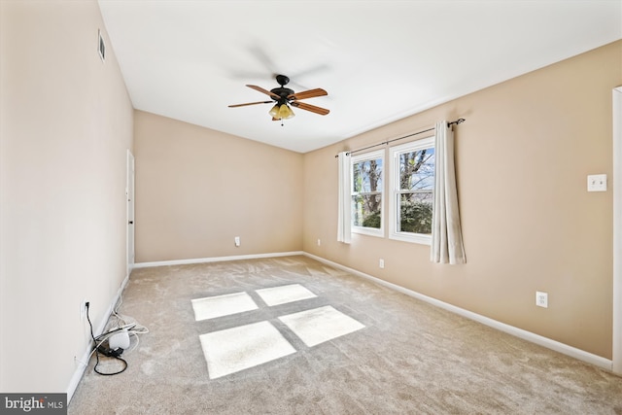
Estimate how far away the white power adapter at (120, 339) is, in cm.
222.9
